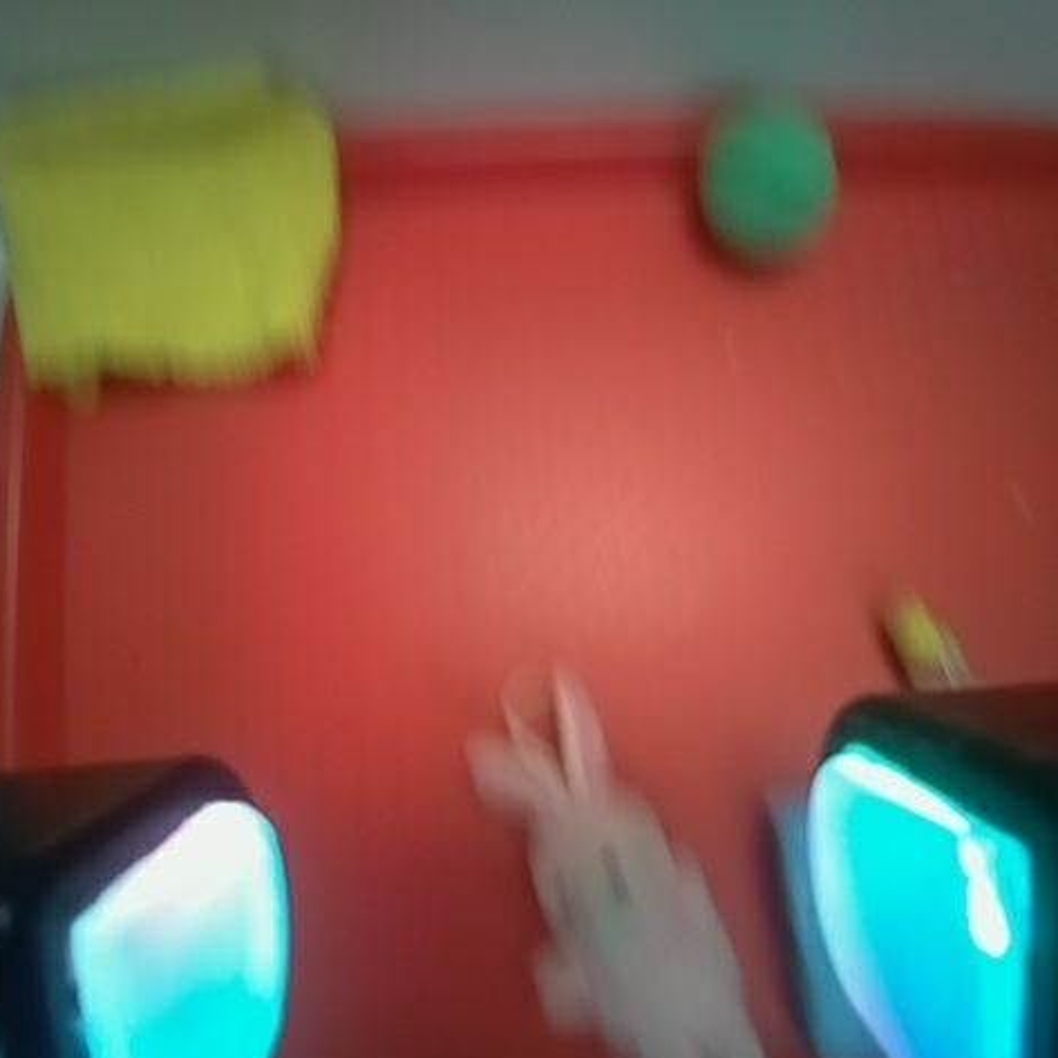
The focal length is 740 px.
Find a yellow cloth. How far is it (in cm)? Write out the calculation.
Location: (162, 222)
Endpoints: (7, 258), (338, 205)
Span in the image = √((338 − 7)² + (258 − 205)²) = 335 px
Physical span ≈ 10.2 cm
Distance from the camera = focal length × physical span ÷ span in the image = 740 × 10.2 ÷ 335 = 22.5 cm
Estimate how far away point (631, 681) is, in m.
0.218
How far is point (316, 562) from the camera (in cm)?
22.2
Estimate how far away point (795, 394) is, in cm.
23.1
